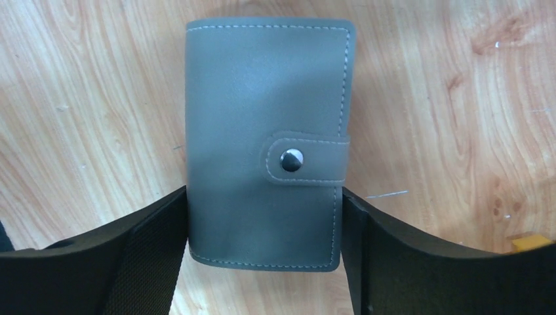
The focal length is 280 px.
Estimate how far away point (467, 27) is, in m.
0.136
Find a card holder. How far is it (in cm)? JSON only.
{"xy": [269, 65], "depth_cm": 10.9}
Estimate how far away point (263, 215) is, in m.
0.118
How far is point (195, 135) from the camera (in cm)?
11.8
